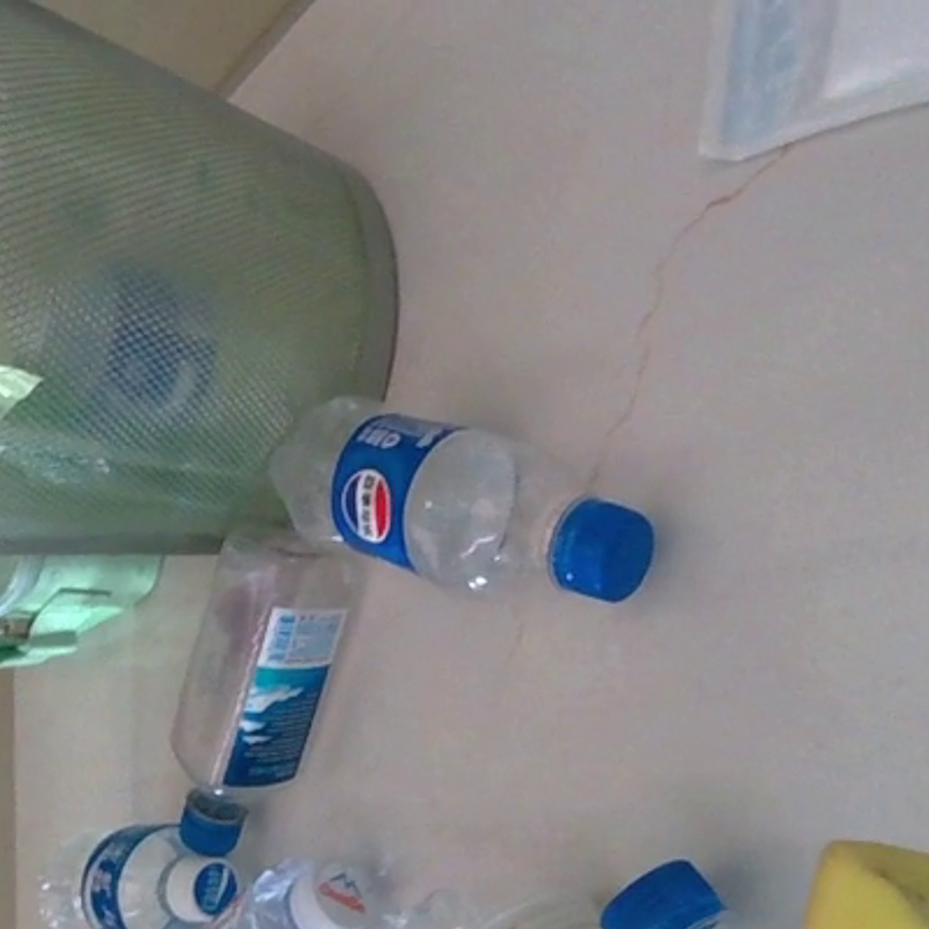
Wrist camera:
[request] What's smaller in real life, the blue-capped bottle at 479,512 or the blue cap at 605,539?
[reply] the blue cap
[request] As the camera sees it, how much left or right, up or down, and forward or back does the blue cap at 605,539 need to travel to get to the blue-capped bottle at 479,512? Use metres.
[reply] left: 0.034 m, up: 0.009 m and forward: 0.021 m
